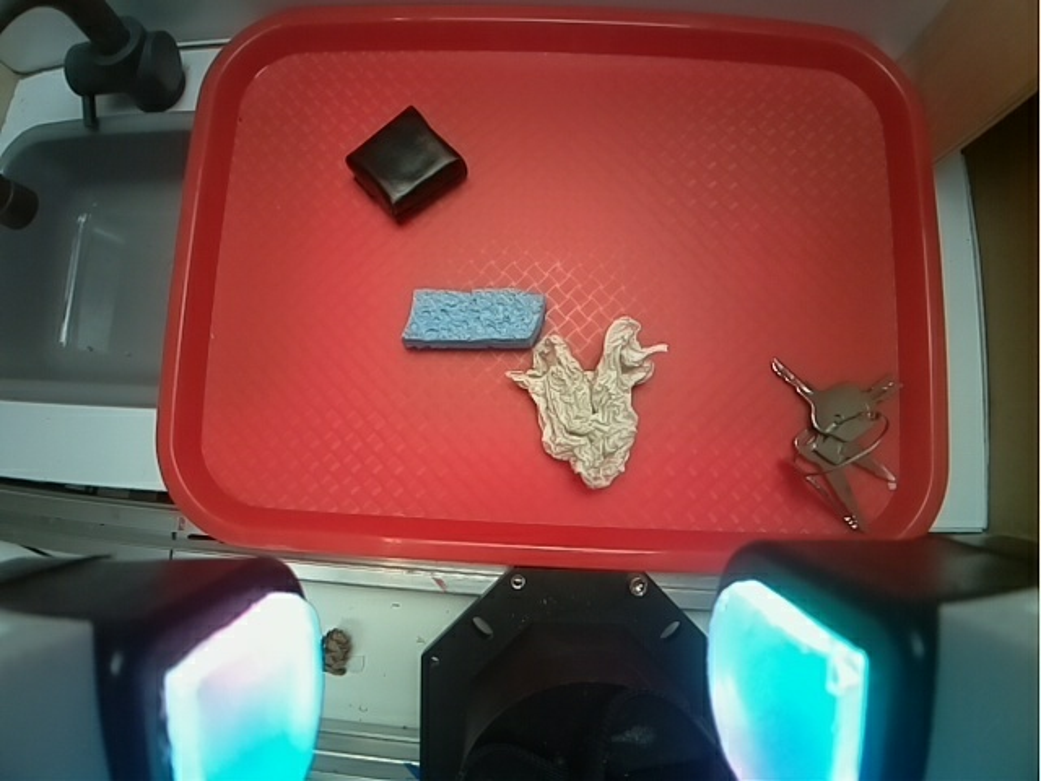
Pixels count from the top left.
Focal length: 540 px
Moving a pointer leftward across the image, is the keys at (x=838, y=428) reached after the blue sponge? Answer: no
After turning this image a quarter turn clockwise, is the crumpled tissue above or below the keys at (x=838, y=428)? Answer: above
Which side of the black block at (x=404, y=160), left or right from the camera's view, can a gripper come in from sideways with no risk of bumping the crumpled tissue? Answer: left
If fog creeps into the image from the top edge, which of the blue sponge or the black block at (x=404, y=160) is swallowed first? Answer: the black block
